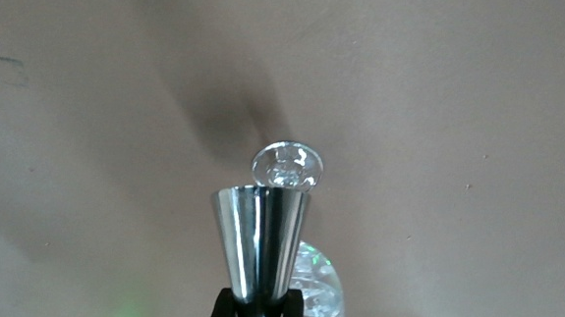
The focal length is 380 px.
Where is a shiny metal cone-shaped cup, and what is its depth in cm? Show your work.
Location: (259, 218)
Opposite edges: (238, 305), (263, 186)
Size in pixels = sqrt((263 - 238)**2 + (305 - 186)**2) = 122 px
True size ~ 4.5 cm
Distance from the camera = focal length * true size / size in pixels = 380 * 4.5 / 122 = 14.0 cm
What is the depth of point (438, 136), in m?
0.35
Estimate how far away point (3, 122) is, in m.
0.34
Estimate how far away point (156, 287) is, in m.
0.52
